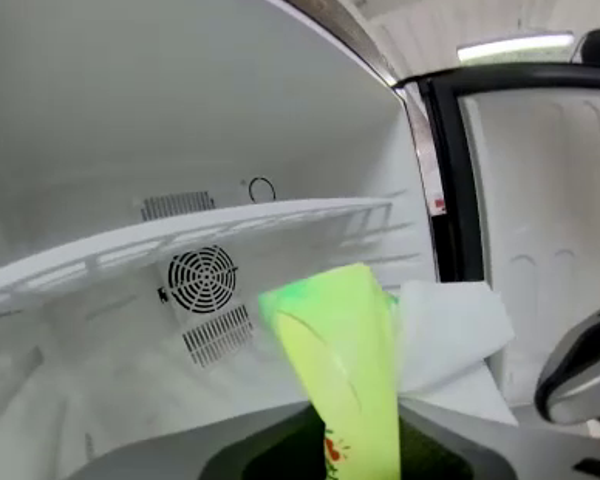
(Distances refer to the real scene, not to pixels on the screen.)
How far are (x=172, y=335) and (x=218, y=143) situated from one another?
0.681 feet

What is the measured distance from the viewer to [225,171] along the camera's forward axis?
0.306 m

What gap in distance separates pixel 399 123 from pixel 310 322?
0.907ft

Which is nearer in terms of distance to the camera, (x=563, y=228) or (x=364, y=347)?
(x=364, y=347)

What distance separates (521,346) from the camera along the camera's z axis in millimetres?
197

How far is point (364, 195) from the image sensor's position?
1.005 ft

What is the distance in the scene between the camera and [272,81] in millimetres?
176

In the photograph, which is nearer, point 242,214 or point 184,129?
point 242,214

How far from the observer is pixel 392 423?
62mm

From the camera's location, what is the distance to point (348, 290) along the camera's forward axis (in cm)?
9.2

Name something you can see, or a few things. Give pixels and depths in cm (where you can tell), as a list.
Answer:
- bright green soft tissue pack [347,414]: 6.5 cm
- white tissue [455,330]

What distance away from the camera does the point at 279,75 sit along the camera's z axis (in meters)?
0.170

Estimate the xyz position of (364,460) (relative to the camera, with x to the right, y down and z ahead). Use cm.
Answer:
(2.0, 8.0, 6.0)

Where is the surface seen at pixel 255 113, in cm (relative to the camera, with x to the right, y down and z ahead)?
(-4.4, -11.8, 21.6)

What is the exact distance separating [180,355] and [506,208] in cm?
40.6

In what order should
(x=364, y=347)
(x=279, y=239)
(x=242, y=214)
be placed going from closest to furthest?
(x=364, y=347) < (x=242, y=214) < (x=279, y=239)

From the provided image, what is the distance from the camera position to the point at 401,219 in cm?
27.8

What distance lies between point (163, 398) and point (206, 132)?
0.883 ft
